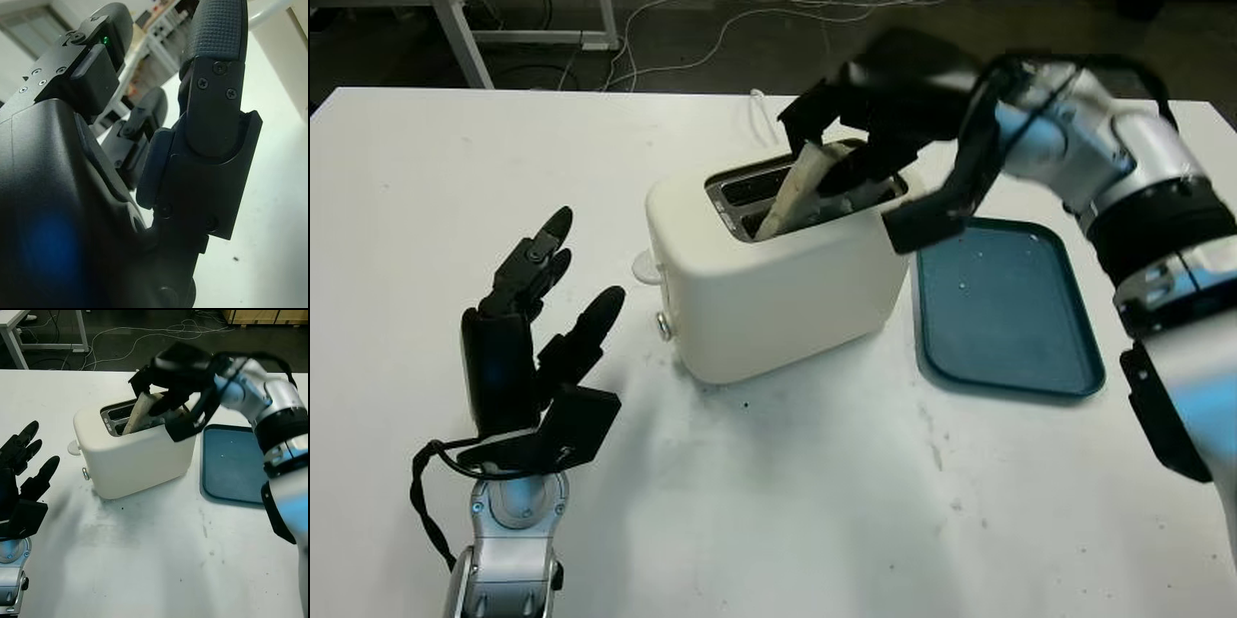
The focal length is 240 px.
Which of these is closer to the viewer: the point at (257, 93) or the point at (219, 268)? Tell me briefly.
Answer: Pretty sure it's the point at (219, 268).
Camera distance of the point at (270, 229) in centimeters? Roughly is fine. Tell me briefly.
Answer: Roughly 17 centimetres.
Tell me by how much the point at (285, 149) is farther from the camera than the point at (284, 200). I need it in centimeters. Roughly is fine. Tell me briefly.
Answer: 3 centimetres more distance.
How far is the point at (296, 132) away from the point at (304, 178) in centimeters? Roughly is fine. Tell me briefly.
Answer: 5 centimetres or so.
Would you say the point at (296, 132) lies more than 10 centimetres from where the camera is?
Answer: yep
In this picture, how far from the camera is the point at (304, 178) in centimeters? Roughly is fine. Tell me briefly.
Answer: I'd estimate 18 centimetres.
